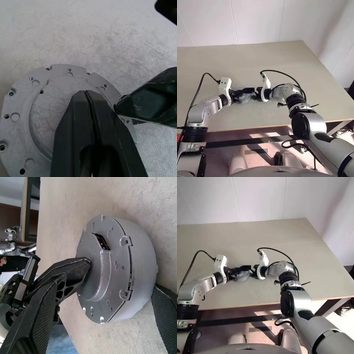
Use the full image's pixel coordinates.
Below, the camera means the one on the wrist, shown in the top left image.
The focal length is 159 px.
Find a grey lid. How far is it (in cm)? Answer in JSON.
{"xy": [39, 113], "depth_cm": 9.2}
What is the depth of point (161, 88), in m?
0.077
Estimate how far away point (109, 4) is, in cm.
28.7
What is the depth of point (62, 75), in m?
0.116
